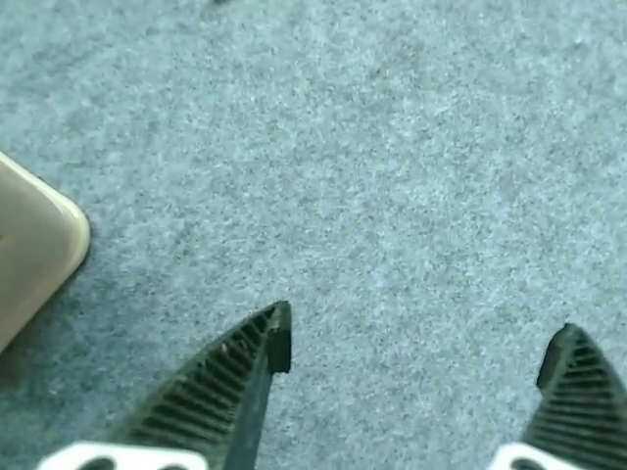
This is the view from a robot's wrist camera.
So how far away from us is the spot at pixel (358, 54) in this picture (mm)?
210 millimetres
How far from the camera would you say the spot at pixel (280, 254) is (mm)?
180 millimetres
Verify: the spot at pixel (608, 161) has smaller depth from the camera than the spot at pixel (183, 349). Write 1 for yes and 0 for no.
0
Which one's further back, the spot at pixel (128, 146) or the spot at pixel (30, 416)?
the spot at pixel (128, 146)
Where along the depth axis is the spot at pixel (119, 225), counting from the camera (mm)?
174 millimetres
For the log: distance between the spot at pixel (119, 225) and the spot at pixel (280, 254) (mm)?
64 millimetres
